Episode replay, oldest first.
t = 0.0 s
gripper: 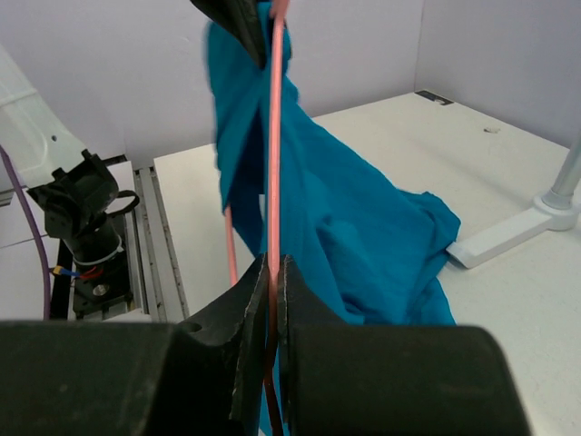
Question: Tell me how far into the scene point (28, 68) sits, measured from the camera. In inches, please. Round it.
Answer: ~24 inches

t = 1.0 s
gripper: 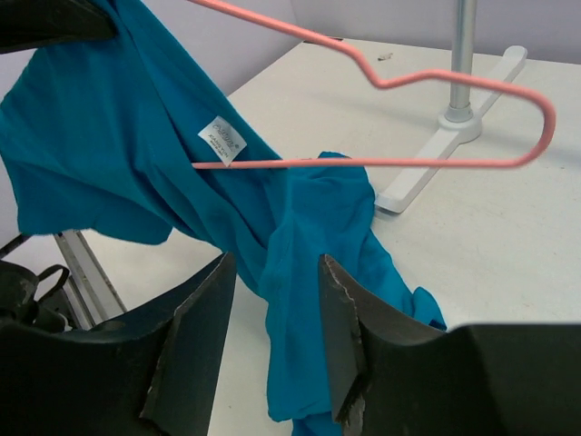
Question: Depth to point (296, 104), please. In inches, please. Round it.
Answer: ~28 inches

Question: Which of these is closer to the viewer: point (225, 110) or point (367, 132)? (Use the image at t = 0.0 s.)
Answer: point (225, 110)

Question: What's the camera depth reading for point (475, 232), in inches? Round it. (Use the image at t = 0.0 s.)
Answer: ~19 inches

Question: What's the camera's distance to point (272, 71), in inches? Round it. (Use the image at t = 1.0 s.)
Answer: ~33 inches

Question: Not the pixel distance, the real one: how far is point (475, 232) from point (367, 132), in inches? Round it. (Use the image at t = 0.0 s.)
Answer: ~14 inches

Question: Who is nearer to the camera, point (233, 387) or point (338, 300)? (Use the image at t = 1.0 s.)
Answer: point (338, 300)

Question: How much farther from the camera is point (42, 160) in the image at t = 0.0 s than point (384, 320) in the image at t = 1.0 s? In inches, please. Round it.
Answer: 12 inches

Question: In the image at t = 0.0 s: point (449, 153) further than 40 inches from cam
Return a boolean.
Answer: false

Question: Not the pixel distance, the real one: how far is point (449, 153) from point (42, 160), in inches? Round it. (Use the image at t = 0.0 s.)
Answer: ~25 inches

